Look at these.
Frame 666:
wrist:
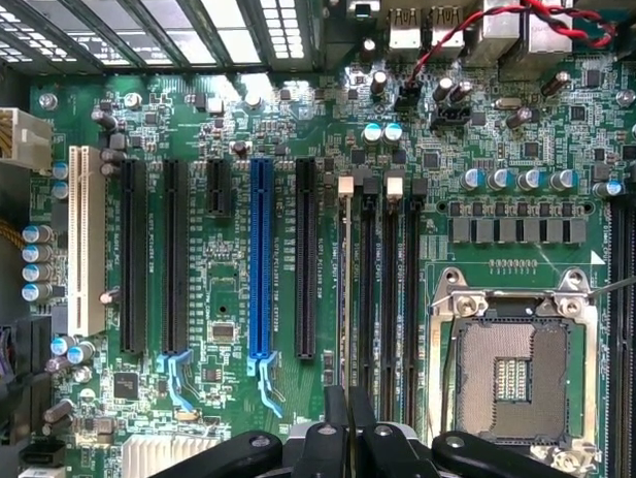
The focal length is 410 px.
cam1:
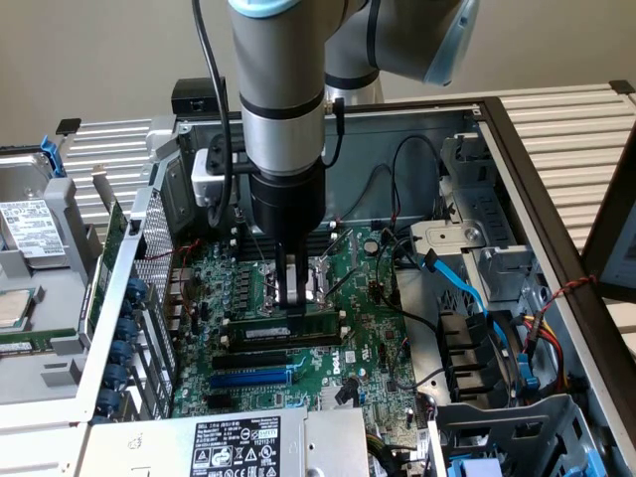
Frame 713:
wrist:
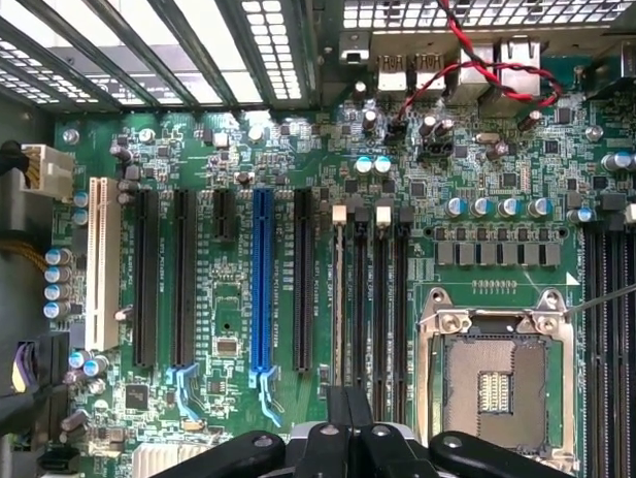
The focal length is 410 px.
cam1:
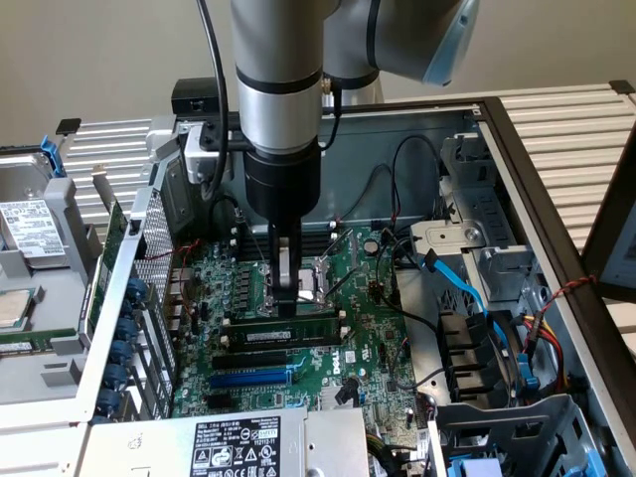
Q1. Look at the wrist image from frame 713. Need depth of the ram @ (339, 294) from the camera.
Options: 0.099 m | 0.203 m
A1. 0.203 m

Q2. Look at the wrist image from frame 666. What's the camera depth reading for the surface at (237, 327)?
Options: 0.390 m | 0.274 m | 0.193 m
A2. 0.193 m

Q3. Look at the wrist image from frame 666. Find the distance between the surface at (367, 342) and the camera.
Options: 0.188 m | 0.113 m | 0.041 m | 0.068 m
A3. 0.188 m

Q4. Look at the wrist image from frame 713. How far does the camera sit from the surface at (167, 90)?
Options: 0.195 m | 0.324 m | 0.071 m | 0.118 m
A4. 0.195 m

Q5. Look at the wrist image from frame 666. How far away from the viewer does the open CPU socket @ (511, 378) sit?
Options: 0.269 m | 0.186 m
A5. 0.186 m

